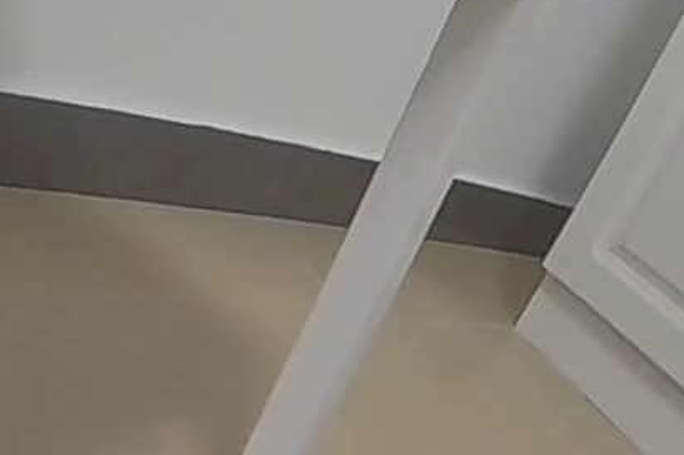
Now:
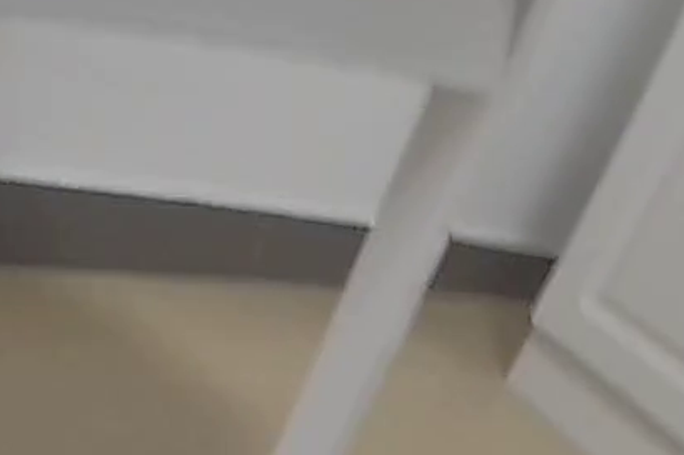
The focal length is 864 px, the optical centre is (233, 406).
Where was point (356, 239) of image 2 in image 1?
[367, 170]
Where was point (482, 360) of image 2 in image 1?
[492, 305]
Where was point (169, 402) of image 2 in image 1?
[181, 324]
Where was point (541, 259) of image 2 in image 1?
[554, 208]
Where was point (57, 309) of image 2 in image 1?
[72, 230]
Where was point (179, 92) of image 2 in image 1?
[202, 20]
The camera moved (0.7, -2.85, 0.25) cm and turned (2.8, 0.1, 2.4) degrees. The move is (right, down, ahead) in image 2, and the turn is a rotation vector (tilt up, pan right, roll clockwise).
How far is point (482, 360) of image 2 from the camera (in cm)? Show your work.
In image 1: (492, 305)
Lens distortion: too large to triangulate
Depth by eye ≈ 104.4 cm
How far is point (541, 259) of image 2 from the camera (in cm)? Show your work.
In image 1: (554, 208)
Lens distortion: too large to triangulate
Depth by eye ≈ 125.4 cm
